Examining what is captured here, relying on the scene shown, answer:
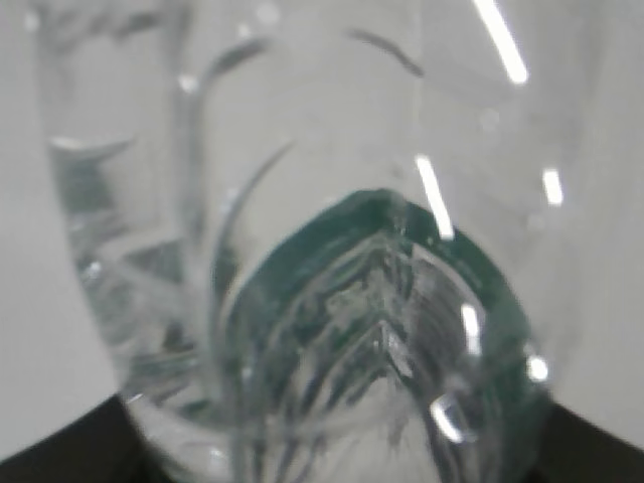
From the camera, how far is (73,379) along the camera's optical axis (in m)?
0.340

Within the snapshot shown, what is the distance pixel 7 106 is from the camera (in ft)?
1.030

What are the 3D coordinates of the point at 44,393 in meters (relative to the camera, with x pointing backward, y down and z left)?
(-0.338, 0.116, 0.190)

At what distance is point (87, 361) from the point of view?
1.119 ft

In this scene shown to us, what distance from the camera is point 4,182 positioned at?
316 millimetres

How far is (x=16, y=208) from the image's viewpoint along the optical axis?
0.326 meters

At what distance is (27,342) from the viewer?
0.338 meters

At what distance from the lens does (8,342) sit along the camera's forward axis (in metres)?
0.332

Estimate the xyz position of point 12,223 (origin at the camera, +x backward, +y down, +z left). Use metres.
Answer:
(-0.324, 0.000, 0.202)

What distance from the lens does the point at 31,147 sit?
1.086ft

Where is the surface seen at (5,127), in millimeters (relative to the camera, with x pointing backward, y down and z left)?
(-314, -61, 201)

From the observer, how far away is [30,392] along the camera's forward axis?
337mm
